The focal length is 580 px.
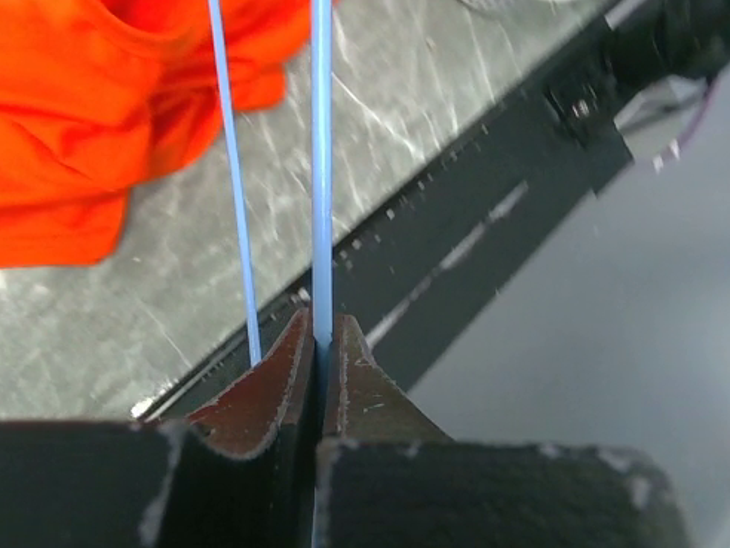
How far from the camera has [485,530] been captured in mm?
31

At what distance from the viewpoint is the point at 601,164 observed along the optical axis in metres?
0.556

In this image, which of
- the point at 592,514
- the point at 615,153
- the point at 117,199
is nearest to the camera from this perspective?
the point at 592,514

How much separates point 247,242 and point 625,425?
398 millimetres

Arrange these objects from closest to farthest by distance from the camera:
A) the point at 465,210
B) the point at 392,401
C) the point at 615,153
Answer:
the point at 392,401 < the point at 465,210 < the point at 615,153

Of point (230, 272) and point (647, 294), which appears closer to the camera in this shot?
point (230, 272)

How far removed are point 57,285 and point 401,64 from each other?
311mm

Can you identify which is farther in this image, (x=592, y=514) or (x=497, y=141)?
(x=497, y=141)

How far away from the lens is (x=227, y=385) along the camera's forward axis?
41.0 centimetres

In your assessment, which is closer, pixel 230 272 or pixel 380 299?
pixel 230 272

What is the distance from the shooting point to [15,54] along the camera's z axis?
11.57 inches

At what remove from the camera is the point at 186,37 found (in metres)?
0.292

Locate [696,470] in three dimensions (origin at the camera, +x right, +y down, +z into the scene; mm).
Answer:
(337, 199, 598)

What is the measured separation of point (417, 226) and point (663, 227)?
0.283 m

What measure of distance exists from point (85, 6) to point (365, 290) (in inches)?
10.60

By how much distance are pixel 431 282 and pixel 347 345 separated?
36.2 centimetres

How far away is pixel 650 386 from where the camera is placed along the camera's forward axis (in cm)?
57.3

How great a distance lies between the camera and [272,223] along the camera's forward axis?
1.404 feet

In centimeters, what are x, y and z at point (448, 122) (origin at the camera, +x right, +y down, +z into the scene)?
(7.1, -12.9, 49.3)

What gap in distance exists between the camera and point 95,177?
1.088 ft

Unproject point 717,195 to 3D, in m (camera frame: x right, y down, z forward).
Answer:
(0.378, -0.084, 0.622)

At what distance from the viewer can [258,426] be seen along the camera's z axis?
0.077 m

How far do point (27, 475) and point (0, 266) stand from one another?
0.381 m
